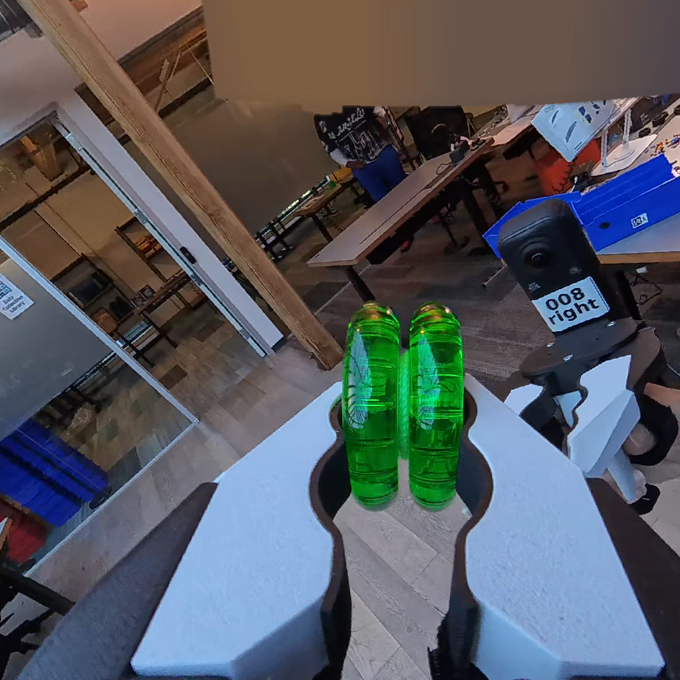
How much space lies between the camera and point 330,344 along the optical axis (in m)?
3.74

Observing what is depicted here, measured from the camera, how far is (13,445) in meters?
4.50

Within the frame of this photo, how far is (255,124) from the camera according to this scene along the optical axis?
190.08 inches

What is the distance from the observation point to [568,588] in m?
0.06

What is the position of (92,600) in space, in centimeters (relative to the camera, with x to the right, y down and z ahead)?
(-3.6, 3.9, 7.2)

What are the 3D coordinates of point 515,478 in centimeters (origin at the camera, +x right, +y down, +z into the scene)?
(3.4, 2.7, 8.7)

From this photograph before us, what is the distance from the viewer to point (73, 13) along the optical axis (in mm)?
3052

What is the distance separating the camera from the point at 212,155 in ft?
15.44

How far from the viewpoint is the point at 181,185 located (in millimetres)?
3304

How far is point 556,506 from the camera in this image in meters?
0.08

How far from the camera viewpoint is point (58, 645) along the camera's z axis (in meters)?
0.07
